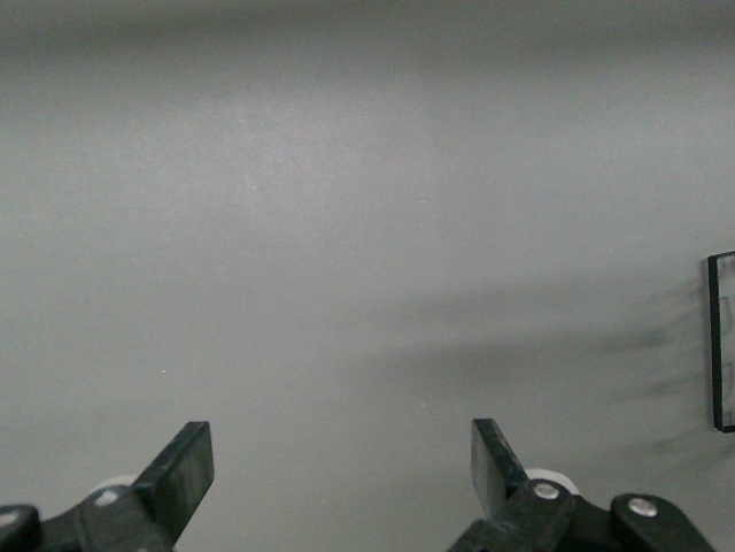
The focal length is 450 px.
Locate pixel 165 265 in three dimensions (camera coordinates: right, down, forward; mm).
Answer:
(-244, -19, 528)

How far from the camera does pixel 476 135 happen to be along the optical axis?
50.8 cm

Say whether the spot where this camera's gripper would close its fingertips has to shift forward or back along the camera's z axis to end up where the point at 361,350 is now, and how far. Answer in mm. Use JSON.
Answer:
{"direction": "forward", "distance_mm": 381}

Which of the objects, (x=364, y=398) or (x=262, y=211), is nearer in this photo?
(x=262, y=211)

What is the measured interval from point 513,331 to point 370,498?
0.929 ft

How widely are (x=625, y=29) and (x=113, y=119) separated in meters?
0.585

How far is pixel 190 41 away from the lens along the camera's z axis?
1.609 ft

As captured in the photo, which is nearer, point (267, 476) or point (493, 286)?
point (493, 286)

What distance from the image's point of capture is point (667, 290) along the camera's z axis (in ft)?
1.761

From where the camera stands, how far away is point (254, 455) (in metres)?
0.566

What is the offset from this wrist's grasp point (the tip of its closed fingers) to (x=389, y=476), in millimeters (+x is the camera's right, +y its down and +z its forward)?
(35, 189, 406)

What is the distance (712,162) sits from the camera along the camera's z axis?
0.514m

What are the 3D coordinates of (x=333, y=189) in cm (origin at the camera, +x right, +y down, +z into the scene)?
(-4.3, -10.6, 51.6)

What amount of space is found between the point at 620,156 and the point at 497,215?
15.6 cm

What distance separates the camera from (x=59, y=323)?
53.8 centimetres

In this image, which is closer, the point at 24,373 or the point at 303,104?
the point at 303,104

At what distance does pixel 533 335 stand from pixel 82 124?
58.4 centimetres

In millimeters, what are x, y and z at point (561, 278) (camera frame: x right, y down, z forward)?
(228, -3, 534)

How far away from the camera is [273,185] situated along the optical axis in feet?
1.689

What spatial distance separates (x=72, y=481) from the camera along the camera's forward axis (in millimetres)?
569

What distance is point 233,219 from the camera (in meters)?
0.520

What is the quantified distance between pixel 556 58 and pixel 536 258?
0.740 feet

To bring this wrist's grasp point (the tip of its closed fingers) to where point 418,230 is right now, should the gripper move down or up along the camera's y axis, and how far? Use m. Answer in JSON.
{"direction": "up", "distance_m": 0.121}

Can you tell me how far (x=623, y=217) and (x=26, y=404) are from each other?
765 mm

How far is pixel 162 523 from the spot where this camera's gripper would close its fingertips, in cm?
6.4
